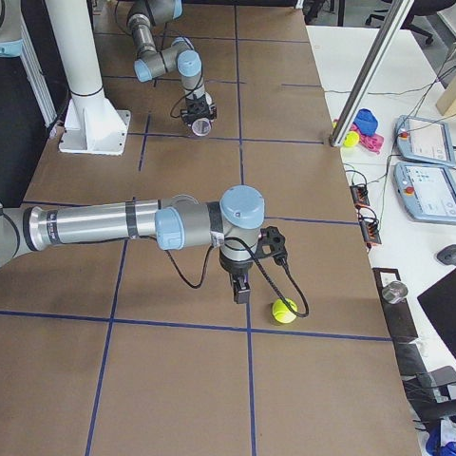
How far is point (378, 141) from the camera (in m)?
1.59
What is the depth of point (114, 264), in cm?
112.4
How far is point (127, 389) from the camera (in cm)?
91.6
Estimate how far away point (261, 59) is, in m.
1.81
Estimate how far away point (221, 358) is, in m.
0.96
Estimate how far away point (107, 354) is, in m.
0.97
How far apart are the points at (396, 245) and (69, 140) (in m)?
1.32
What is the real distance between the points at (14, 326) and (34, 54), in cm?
90.5
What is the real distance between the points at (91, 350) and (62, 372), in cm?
9.2
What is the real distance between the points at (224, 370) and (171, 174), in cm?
73.0
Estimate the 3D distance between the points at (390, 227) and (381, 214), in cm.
6.2
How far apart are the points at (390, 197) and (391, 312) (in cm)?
54.7
